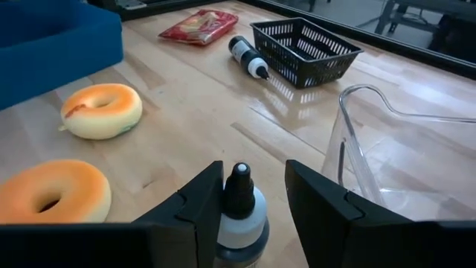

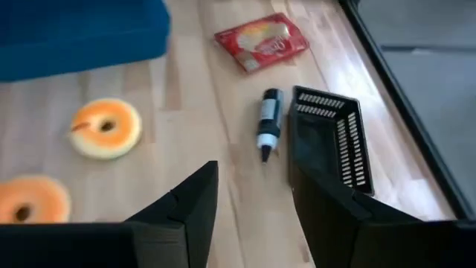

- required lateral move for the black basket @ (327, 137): right
